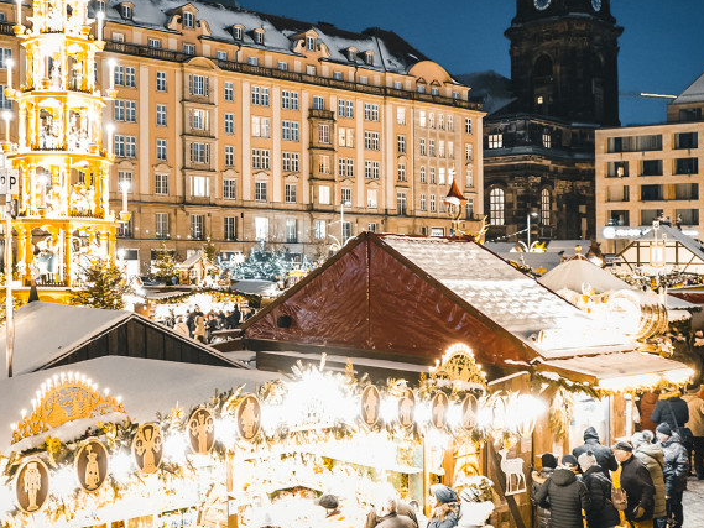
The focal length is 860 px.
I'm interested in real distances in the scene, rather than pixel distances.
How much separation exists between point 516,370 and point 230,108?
54.4 meters

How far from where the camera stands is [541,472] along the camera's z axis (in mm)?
10250

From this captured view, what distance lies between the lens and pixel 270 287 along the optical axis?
100 feet

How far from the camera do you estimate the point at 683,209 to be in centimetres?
7389

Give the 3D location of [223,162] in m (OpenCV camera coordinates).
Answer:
(-9.34, -7.36, 61.83)

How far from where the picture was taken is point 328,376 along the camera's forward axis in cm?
924

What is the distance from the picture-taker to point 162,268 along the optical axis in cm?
3652

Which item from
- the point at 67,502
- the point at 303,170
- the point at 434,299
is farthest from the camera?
the point at 303,170

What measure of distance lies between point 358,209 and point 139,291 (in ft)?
150

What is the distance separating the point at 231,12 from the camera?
6469 cm

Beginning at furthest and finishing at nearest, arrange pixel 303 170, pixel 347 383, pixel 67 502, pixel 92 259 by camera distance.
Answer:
pixel 303 170 → pixel 92 259 → pixel 347 383 → pixel 67 502

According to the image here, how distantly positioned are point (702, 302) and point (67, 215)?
20905mm

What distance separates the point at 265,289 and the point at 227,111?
112ft

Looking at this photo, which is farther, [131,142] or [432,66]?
[432,66]

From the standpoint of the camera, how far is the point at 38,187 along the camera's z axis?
52.2ft

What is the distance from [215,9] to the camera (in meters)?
63.9

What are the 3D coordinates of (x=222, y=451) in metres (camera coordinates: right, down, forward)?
(-1.20, 1.73, 7.91)

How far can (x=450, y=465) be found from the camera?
9785 millimetres

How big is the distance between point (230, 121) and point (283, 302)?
50581 mm

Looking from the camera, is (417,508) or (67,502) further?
(417,508)

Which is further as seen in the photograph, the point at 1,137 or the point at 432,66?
the point at 432,66

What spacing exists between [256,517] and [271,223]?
184 feet

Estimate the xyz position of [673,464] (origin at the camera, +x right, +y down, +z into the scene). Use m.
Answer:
(4.06, 2.53, 11.31)
